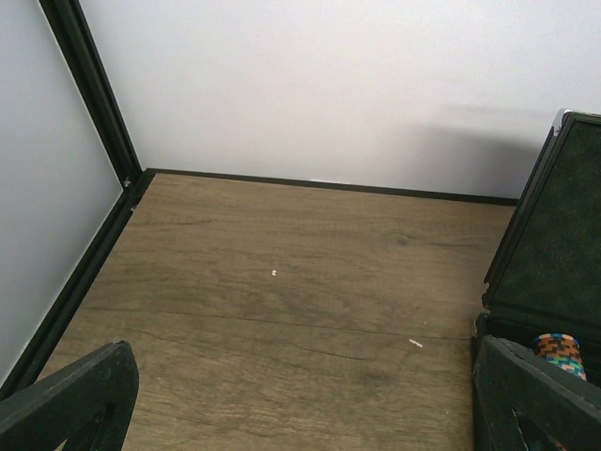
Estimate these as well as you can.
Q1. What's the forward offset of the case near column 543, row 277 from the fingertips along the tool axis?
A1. 0.237m

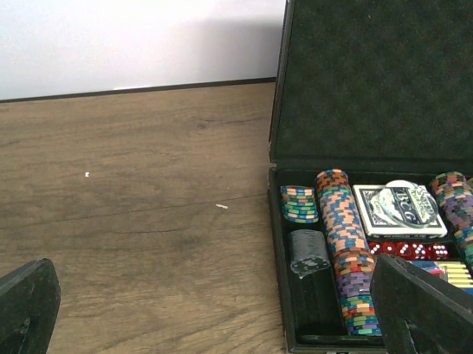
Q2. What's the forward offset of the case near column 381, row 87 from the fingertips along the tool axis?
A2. 0.307m

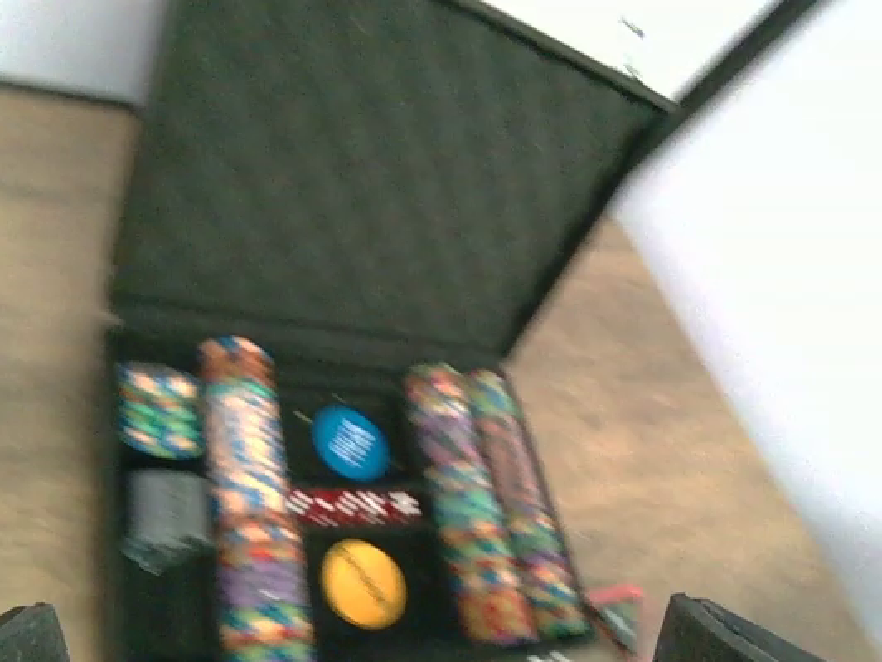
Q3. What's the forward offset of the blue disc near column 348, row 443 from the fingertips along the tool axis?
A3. 0.298m

